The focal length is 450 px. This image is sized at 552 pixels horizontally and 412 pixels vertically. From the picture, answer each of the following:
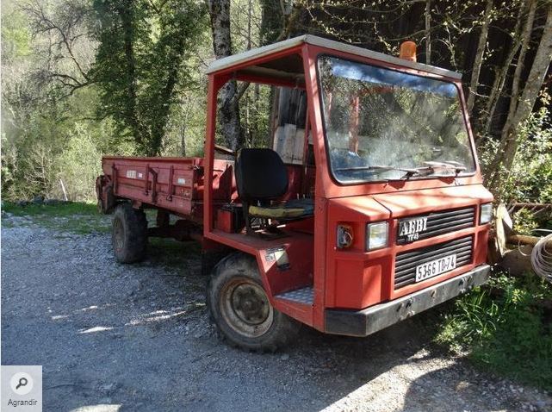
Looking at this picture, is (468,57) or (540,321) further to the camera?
(468,57)

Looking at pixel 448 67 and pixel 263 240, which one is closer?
pixel 263 240

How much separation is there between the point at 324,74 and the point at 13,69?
24.1 m

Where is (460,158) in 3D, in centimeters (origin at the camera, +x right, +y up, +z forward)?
(159, 41, 393)

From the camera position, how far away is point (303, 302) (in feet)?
10.1

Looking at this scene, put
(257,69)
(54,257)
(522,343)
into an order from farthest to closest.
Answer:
1. (54,257)
2. (257,69)
3. (522,343)

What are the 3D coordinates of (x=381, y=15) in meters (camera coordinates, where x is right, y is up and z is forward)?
(1.79, 3.23, 7.69)

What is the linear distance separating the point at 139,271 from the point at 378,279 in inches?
152

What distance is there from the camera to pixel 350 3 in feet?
25.2

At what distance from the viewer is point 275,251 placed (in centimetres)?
331

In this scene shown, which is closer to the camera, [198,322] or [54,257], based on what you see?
[198,322]

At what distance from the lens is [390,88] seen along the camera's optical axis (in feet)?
11.5

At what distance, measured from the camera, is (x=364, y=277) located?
283cm

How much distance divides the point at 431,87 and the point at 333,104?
117 cm

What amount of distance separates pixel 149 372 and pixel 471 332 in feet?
8.67

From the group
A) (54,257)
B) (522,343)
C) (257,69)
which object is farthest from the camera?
(54,257)

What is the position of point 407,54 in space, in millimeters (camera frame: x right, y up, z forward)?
(1093, 1254, 3771)

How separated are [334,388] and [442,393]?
0.75 m

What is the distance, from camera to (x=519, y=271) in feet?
14.0

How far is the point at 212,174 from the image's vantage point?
402cm

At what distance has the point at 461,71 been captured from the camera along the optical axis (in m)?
7.00

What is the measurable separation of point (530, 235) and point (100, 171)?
19459mm

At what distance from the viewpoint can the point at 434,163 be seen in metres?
3.66
